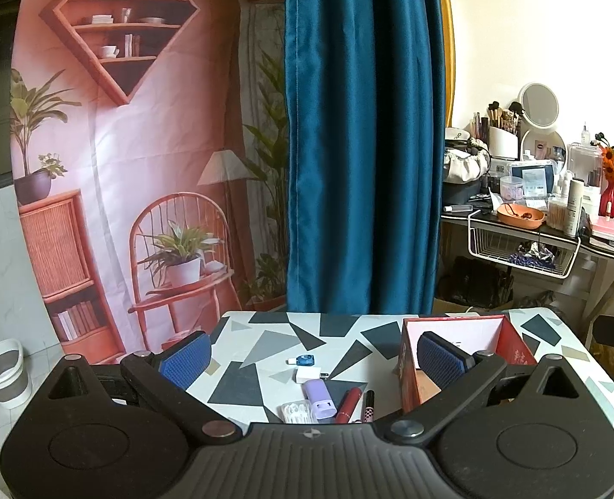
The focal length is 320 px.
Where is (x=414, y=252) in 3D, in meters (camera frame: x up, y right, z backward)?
(-0.006, 0.307, -0.883)

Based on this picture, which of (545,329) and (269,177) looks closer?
(545,329)

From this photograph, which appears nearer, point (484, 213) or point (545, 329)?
point (545, 329)

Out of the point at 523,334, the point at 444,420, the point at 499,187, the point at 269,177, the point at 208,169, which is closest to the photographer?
the point at 444,420

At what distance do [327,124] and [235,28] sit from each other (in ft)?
2.515

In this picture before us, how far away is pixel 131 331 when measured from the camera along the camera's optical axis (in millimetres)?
968

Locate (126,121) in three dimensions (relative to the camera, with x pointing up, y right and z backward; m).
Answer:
(0.406, -0.569, -0.835)

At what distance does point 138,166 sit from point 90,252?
309 mm

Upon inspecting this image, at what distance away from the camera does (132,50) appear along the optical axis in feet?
2.533

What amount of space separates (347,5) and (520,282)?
1292 millimetres

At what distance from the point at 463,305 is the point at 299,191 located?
2.533 ft

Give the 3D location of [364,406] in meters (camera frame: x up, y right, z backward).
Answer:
(-0.288, 0.104, -0.530)

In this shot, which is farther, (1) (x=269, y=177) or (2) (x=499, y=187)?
(1) (x=269, y=177)

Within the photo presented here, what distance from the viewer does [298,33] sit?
0.585 metres

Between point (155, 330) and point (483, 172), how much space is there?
1.251 meters

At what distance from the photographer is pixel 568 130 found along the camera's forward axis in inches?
33.90

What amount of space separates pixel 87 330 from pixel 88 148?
1.882 feet

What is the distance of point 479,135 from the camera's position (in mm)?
1062

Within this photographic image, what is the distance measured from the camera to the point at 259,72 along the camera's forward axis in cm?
116.5

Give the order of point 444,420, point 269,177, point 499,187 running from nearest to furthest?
point 444,420
point 499,187
point 269,177

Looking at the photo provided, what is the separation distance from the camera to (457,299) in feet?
3.596

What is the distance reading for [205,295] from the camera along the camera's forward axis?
1186 millimetres

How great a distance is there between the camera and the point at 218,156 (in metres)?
1.120
